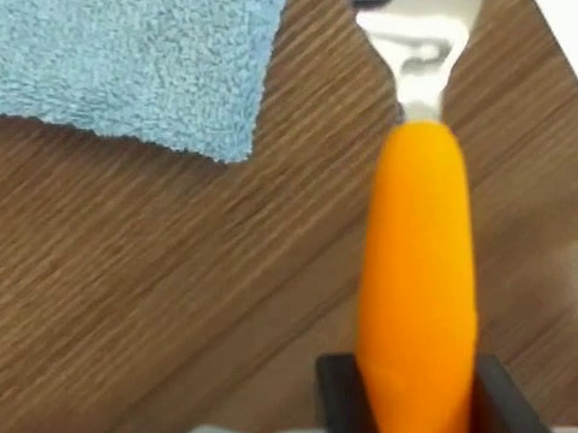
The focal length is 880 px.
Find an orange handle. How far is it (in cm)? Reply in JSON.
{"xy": [417, 313], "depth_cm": 16.0}
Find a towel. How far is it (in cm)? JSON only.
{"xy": [59, 3], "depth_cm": 28.3}
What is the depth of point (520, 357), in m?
0.400
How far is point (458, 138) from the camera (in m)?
0.359
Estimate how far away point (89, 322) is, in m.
0.339
